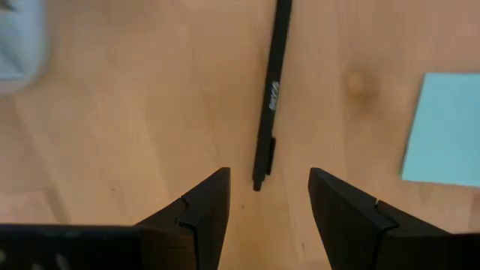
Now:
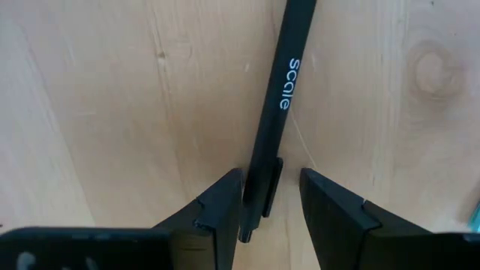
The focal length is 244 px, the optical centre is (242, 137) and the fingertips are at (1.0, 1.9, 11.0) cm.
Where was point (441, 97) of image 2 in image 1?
[365, 96]
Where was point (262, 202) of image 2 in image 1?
[265, 165]
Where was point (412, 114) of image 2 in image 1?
[350, 108]
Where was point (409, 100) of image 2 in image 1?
[347, 100]
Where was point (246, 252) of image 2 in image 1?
[258, 199]
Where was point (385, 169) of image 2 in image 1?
[339, 143]
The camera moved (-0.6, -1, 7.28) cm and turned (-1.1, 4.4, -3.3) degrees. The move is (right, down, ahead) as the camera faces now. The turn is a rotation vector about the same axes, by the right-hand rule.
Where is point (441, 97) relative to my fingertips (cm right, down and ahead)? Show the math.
Match in image 1: (365, 96)
Lens distortion: small
With the camera's turn undone = (365, 96) rotated by (1.1, -4.4, 3.3) degrees = (345, 99)
Parallax in x = 345 − 441 = -96 px
Pixels from centre = 345 − 242 = 103 px
Depth = (focal length × move right − pixels from centre × move ahead) ÷ parallax = (244 × (-0.6) − 103 × 7.28) ÷ (-96) = (-146.4 − 749.84) ÷ (-96) = -896.24 ÷ (-96) = 9.3 cm
Right of the camera ≈ 7.8 cm
Down from the camera ≈ -1.6 cm
Offset = (right, down, depth) − fingertips = (7.8, -1.6, 9.3) − (1.0, 1.9, 11.0) = (6.8, -3.5, -1.7) cm
Would the fingertips close on that exact spot? no
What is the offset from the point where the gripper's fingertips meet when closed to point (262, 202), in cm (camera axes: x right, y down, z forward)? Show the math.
Match in image 1: (265, 165)
Lens distortion: small
With the camera's turn undone = (265, 165) rotated by (1.1, -4.4, 3.3) degrees = (245, 161)
Parallax in y = 161 − 202 = -41 px
Pixels from centre = 161 − 137 = 24 px
Depth = (focal length × move down − pixels from centre × move ahead) ÷ parallax = (244 × (-1) − 24 × 7.28) ÷ (-41) = (-244 − 174.72) ÷ (-41) = -418.72 ÷ (-41) = 10.2 cm
Right of the camera = (x − centre x) × depth ÷ focal length = (262 − 242) × 10.2 ÷ 244 = 0.8 cm
Down from the camera = (y − centre y) × depth ÷ focal length = (202 − 137) × 10.2 ÷ 244 = 2.7 cm
Offset = (right, down, depth) − fingertips = (0.8, 2.7, 10.2) − (1.0, 1.9, 11.0) = (-0.2, 0.8, -0.8) cm
Would the fingertips close on that exact spot? yes
